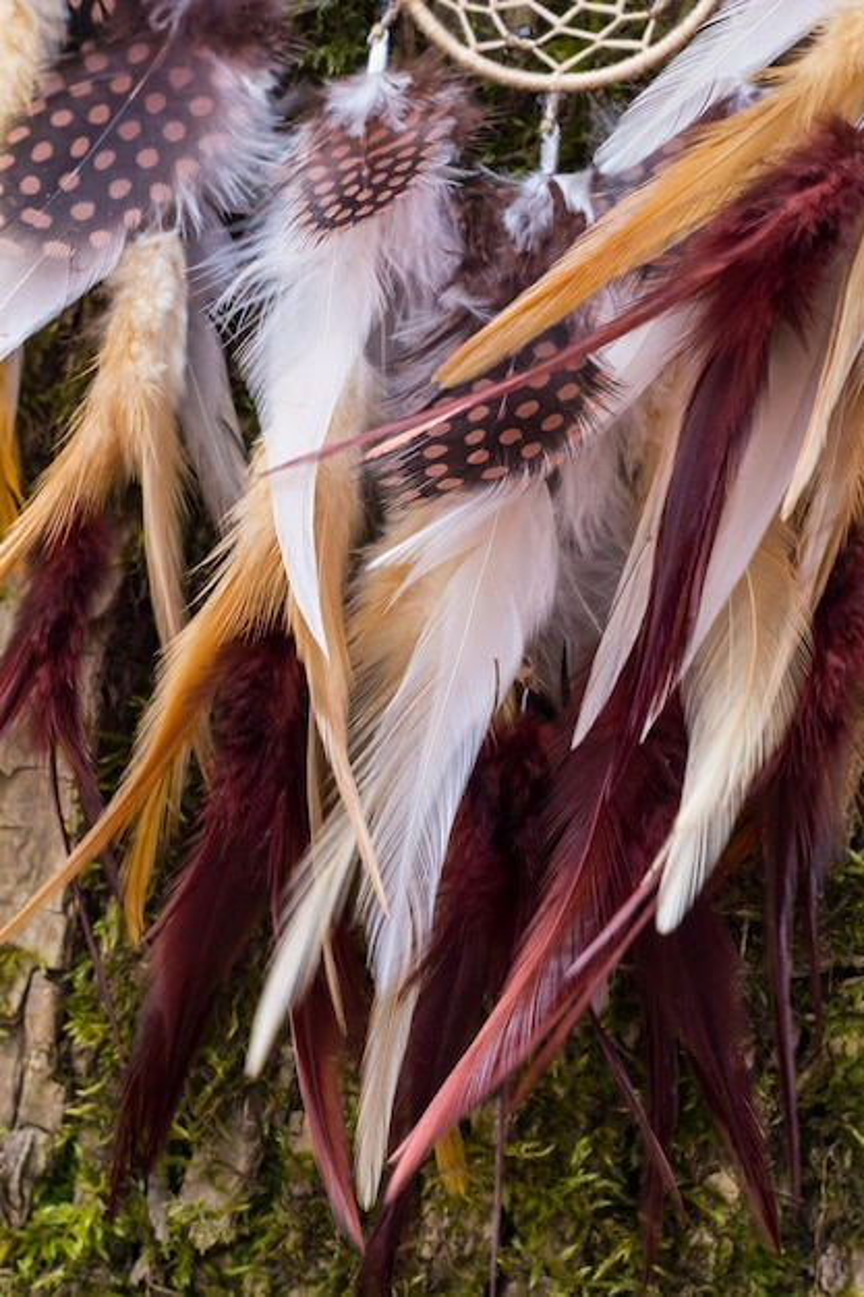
In this picture, how far from the camera is the tan feather at (736,713)? The tan feather at (736,713) sits about 35.2 cm away.
is the camera less than 90 cm away from the burgundy feather at (222,877) Yes.
The maroon feather at (467,941) closer than 20 cm to the lens? No.
Does the spot at pixel (577,143) lie farther from the camera than the spot at pixel (668,494)? Yes.
